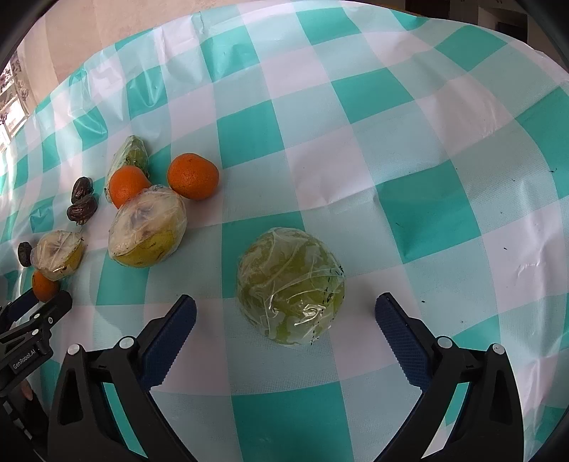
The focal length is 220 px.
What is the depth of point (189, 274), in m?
0.129
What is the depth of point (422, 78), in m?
0.113
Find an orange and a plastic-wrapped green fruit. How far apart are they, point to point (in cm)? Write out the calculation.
Orange: at (192, 175), depth ≈ 13.8 cm
Plastic-wrapped green fruit: at (291, 281), depth ≈ 9.2 cm
Difference across the image ≈ 9.1 cm
Depth difference = 13.8 - 9.2 = 4.6 cm
Straight-line distance = √(difference across the image² + depth difference²) = √(9.1² + 4.6²) = 10.2 cm
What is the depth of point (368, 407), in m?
0.080
